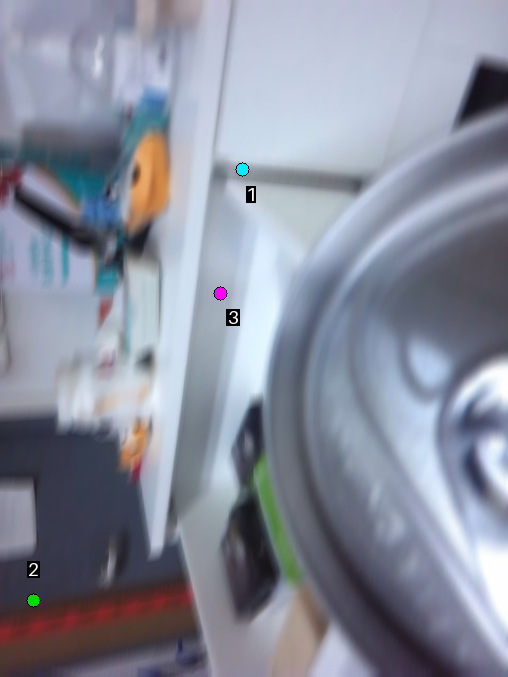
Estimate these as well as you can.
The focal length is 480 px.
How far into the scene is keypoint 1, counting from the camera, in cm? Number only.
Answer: 47.6
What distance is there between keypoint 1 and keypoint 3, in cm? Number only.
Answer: 13.7
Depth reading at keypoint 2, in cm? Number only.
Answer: 140.9
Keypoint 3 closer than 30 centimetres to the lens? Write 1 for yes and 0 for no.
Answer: 0
